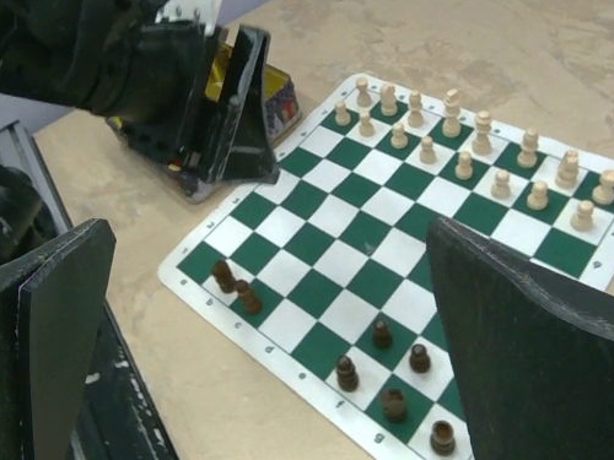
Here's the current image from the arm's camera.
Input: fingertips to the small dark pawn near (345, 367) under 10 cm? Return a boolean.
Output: false
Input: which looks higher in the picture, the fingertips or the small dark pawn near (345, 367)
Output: The fingertips are higher in the picture.
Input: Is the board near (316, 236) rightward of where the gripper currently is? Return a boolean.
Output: true
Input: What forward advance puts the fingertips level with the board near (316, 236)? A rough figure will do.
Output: 19 cm from the fingertips.
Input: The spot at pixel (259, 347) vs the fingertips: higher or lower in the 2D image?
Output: The spot at pixel (259, 347) is lower in the 2D image.
